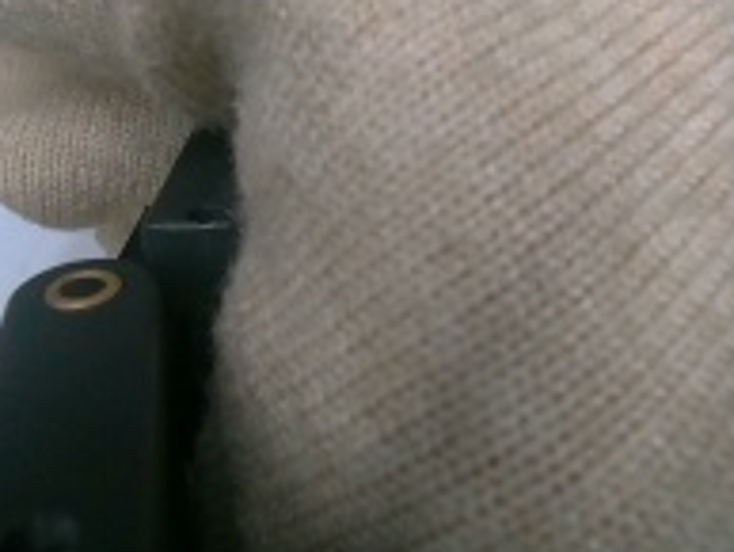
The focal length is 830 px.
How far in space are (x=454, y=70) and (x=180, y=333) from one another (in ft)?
0.131

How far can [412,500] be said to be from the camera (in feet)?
0.217

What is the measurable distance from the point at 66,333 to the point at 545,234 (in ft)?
0.140

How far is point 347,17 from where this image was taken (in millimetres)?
66

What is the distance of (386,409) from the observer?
0.217 feet

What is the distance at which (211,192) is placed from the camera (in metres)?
0.095

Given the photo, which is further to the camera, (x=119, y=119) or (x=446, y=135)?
(x=119, y=119)

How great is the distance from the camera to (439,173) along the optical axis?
64mm

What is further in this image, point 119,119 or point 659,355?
point 119,119

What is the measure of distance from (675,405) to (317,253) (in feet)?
0.100

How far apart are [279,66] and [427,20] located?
0.046 ft

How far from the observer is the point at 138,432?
6.3cm

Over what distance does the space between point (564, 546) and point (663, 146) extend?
0.031 metres

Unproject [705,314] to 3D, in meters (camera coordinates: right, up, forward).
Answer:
(0.026, -0.003, 0.063)

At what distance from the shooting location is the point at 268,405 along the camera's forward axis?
7.1 cm

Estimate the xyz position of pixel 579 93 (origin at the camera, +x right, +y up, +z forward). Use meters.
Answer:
(0.017, 0.014, 0.063)

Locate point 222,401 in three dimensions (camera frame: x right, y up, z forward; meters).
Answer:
(-0.013, -0.011, 0.076)

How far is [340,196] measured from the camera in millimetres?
67

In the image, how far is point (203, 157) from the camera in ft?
0.333

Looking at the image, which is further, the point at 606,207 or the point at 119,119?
the point at 119,119
